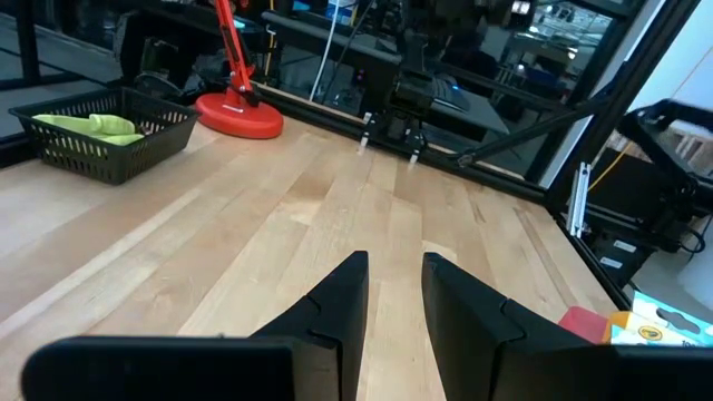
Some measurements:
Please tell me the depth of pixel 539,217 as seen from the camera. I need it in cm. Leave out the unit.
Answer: 68.7
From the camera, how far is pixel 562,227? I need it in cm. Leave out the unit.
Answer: 68.3
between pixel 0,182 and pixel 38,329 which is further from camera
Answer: pixel 0,182
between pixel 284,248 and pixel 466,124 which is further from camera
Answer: pixel 466,124
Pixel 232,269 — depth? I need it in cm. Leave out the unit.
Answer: 31.9
